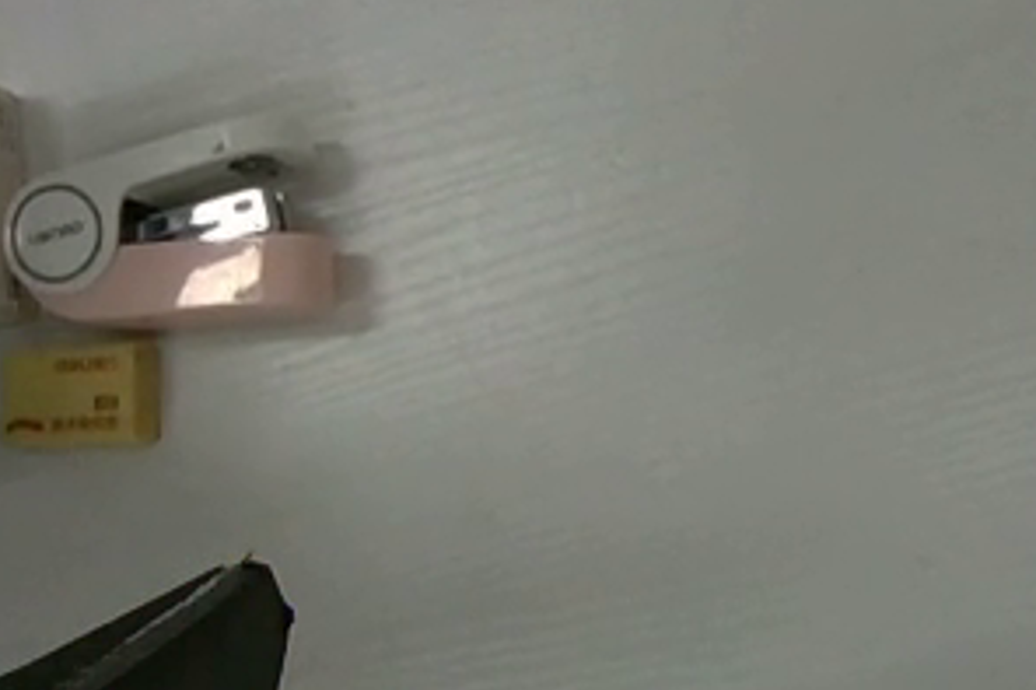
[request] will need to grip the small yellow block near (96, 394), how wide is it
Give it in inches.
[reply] ~0.9 inches
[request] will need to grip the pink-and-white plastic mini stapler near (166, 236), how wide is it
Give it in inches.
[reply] ~1.5 inches
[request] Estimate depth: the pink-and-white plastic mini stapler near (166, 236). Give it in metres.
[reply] ~0.287 metres
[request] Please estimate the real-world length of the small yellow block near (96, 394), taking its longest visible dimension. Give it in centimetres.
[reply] ~3.4 centimetres
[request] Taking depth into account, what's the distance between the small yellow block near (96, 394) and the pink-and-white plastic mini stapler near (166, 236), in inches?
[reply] ~1.5 inches
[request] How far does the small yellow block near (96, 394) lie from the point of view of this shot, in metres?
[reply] ~0.297 metres
